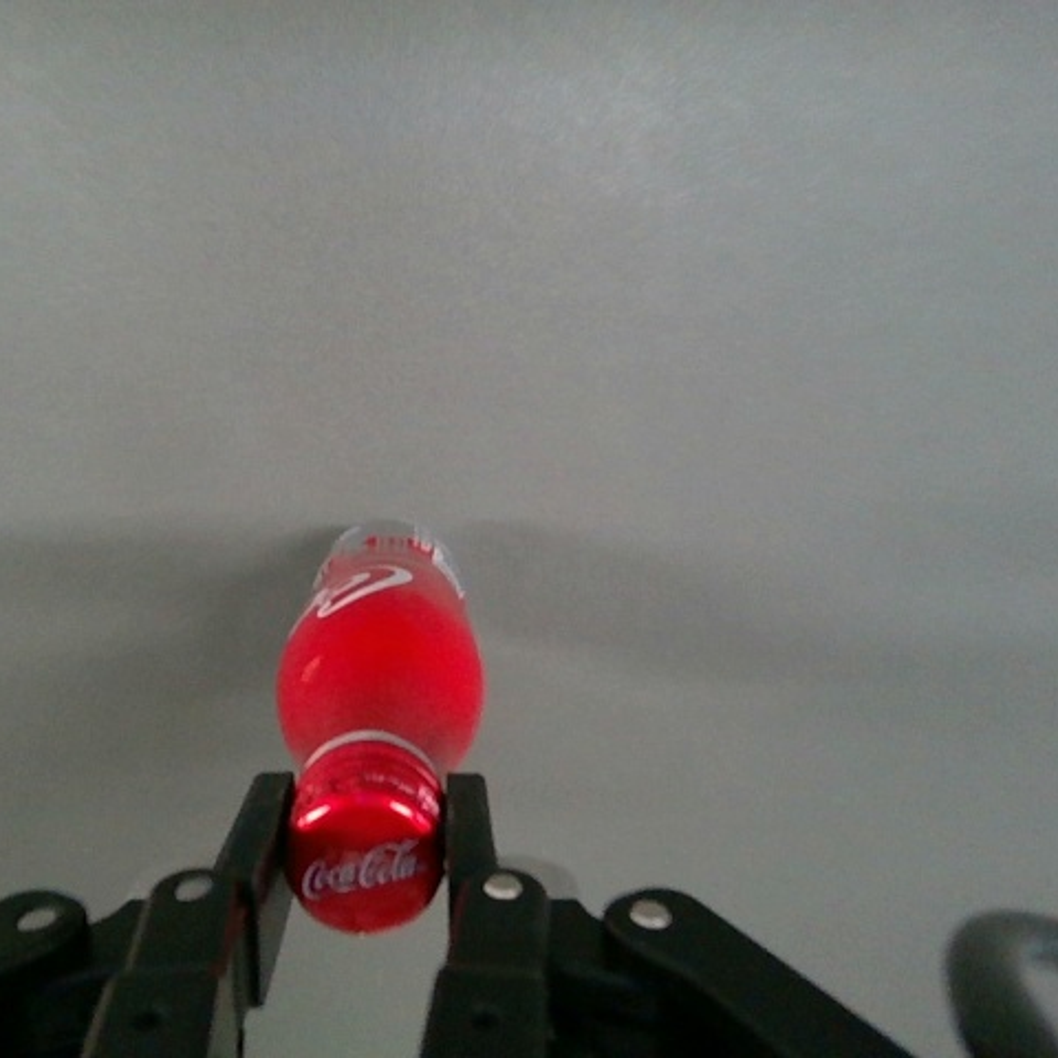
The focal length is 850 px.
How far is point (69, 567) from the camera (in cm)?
36.9
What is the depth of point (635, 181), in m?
0.33
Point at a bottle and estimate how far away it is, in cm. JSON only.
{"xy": [380, 688], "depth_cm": 16.9}
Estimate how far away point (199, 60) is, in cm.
32.2
